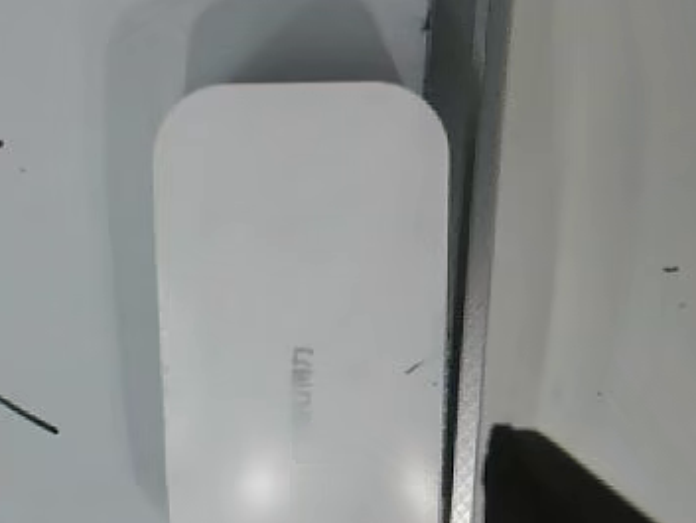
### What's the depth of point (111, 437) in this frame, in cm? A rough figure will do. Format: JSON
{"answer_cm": 24}

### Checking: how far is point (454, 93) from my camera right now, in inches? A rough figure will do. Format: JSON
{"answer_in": 9}

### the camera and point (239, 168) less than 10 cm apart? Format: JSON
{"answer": false}

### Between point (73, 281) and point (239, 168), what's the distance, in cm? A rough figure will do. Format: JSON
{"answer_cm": 6}

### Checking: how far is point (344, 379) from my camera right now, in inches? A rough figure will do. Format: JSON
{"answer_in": 8}

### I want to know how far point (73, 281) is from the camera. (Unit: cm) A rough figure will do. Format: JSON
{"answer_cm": 23}

